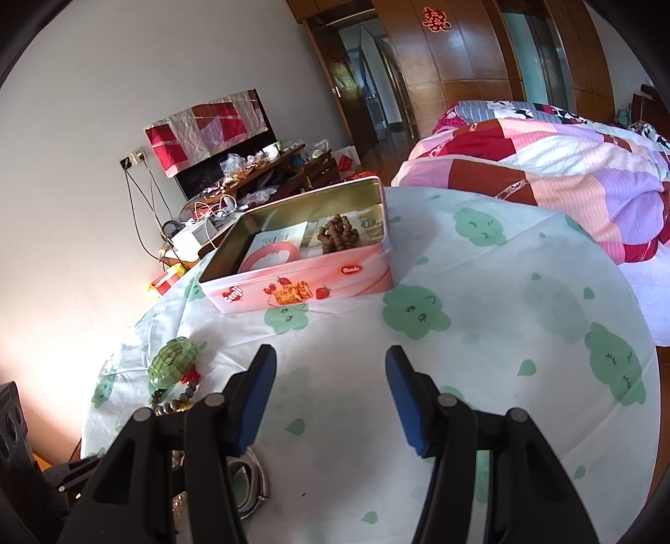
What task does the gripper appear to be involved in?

Handling small items on a table

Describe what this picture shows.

A two-fingered black and blue gripper reaches over a round table holding an open pink tin and a few trinkets, in a bedroom with a bed, a covered TV and wooden wardrobes.

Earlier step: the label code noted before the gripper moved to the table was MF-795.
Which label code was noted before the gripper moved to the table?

MF-795

How far off is the open pink biscuit tin located at (302,289) from whoever took this picture, in cm?

22.7 centimeters

Tell me the distance from the camera to the spot at (378,202). I need it in cm.

31.4 centimeters

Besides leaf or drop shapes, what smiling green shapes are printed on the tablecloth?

Clouds

